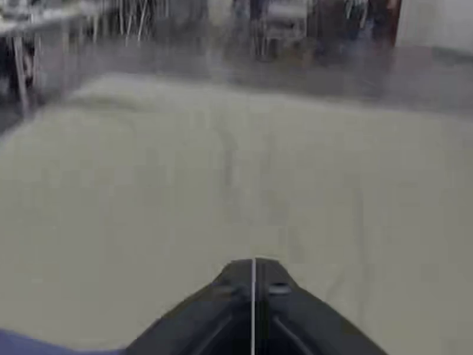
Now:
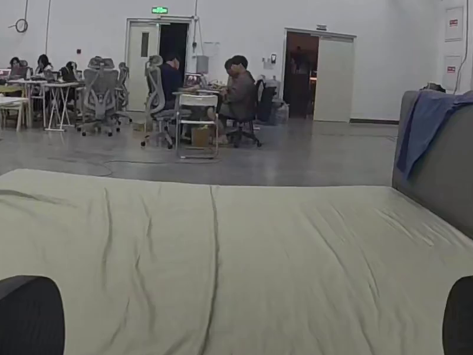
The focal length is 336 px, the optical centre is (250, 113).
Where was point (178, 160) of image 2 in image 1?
[265, 72]
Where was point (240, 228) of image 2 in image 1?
[368, 150]
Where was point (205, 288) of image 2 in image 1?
[350, 218]
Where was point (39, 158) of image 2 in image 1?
[119, 67]
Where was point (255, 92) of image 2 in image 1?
[343, 9]
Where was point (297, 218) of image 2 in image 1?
[423, 144]
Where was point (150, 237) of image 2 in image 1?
[274, 155]
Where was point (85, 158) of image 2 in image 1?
[167, 67]
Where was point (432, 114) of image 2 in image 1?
out of view
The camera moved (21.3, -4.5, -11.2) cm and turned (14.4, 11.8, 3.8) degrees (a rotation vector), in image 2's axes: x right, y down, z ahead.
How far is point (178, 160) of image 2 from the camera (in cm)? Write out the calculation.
In image 1: (265, 72)
Lens distortion: small
Without the rotation = (265, 72) rotated by (-14.4, -11.8, -3.8) degrees = (195, 159)
Disparity in x = 195 - 178 = 17 px
Pixels from centre = 195 - 250 = -55 px
Depth = (focal length * move right - pixels from centre * move ahead) / disparity = (336 * 21.3 - (-55) * (-11.2)) / 17 = (7156.8 - 616) / 17 = 6540.8 / 17 = 384.8 cm
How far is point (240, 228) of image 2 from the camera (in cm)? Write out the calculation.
In image 1: (368, 150)
Lens distortion: too large to triangulate
Depth ≈ 112.6 cm
